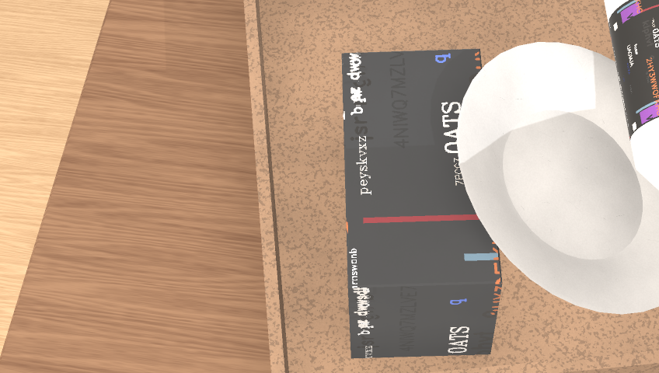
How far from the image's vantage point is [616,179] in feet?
2.183

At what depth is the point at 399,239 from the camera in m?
0.611

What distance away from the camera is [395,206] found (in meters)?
0.620

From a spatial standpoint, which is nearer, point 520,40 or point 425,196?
point 425,196

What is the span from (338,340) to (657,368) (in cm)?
16.2

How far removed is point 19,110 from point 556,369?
1.229 meters

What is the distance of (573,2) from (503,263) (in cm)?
17.7

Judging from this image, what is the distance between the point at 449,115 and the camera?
0.646 meters

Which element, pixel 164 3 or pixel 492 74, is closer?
pixel 492 74

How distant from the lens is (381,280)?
600 millimetres

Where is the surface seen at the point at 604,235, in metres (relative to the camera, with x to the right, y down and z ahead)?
(0.132, 0.023, 0.648)

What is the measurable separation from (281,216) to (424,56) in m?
0.116

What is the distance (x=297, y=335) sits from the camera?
67.3 centimetres

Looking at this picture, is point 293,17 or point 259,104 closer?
point 259,104

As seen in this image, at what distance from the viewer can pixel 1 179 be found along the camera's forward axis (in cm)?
164.3

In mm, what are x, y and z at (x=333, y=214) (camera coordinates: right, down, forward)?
(2, 14, 709)

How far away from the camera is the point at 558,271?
2.025ft

